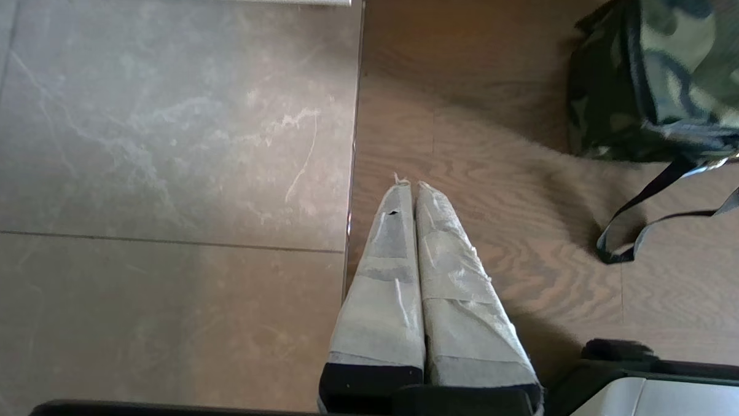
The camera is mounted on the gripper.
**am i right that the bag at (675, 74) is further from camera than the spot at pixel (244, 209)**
No.

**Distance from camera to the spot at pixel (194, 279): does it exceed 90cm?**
No.

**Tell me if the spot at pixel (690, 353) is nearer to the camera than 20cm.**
No.

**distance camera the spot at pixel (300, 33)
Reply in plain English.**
About 68.7cm from the camera.

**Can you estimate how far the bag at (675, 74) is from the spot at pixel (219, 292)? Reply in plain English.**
They're about 69.5cm apart.

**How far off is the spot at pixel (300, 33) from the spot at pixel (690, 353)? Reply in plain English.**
The distance is about 81.5cm.

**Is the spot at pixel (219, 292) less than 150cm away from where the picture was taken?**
Yes.

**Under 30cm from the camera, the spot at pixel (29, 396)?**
No.

